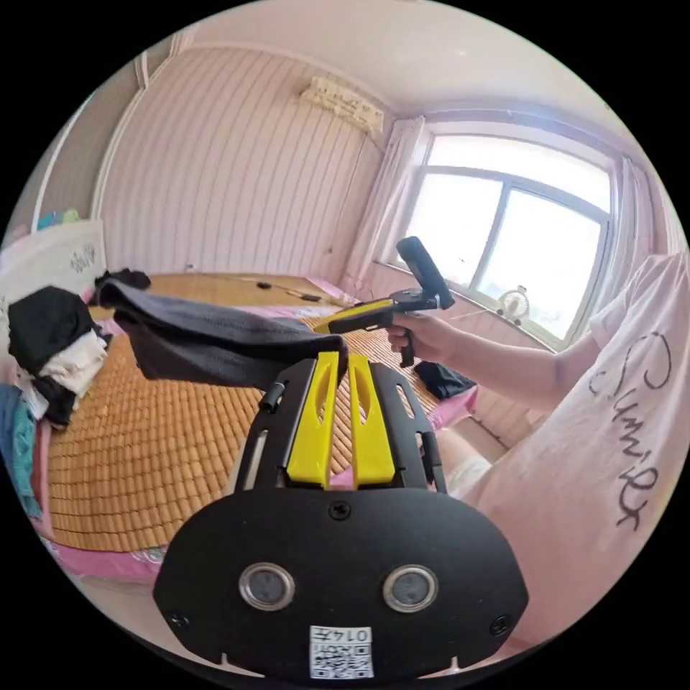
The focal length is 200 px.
I'm wondering how far the spot at pixel (326, 170) is from the spot at pixel (365, 505). (Unit: feet) A rough figure will do.
approximately 10 feet
I'm wondering how far the spot at pixel (226, 187) is from the spot at pixel (173, 429). (Unit: feet) A rough figure will do.
approximately 8 feet
I'm wondering how far the spot at pixel (239, 220) is from the spot at pixel (471, 217). (Unit: feet) A rough figure will do.
approximately 10 feet
Camera-to-spot at pixel (239, 220) range? (Unit: feet) A rough figure will do.
approximately 6 feet
What distance separates the spot at pixel (471, 217) from the camera? (Unit: feet) A rough figure will do.
approximately 7 feet
